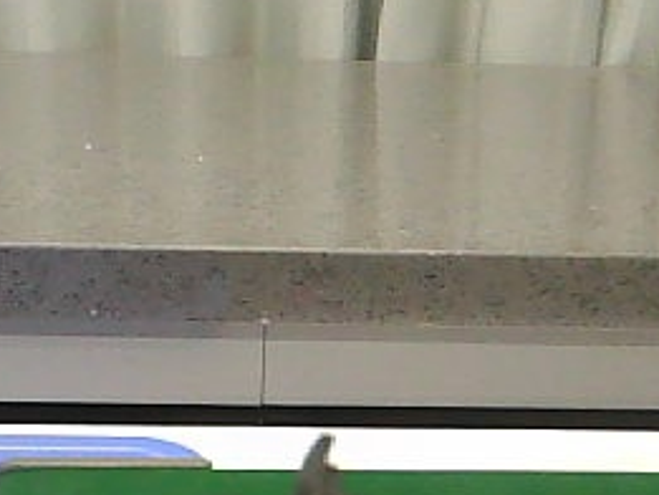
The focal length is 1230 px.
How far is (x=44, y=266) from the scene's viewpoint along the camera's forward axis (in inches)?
23.36

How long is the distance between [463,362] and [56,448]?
212 mm

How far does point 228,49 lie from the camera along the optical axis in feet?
3.82

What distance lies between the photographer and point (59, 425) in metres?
0.62

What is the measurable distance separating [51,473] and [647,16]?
2.947 ft

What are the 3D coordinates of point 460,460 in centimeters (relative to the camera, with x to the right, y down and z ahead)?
(6.4, 10.4, 60.3)

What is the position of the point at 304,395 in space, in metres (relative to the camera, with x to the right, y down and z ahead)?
(-0.013, 0.075, 0.627)

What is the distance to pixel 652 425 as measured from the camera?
0.64 metres

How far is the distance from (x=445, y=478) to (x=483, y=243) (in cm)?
20.8

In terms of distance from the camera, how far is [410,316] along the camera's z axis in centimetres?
61.4

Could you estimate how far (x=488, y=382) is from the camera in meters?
0.63

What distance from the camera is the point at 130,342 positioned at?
61.1 centimetres

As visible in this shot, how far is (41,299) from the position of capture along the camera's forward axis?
599 mm

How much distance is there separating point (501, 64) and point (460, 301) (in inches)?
24.01

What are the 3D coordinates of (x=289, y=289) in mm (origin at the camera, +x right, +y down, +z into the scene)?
(-20, 20, 606)

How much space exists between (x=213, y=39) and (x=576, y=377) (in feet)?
2.08

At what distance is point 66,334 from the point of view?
60.7 centimetres
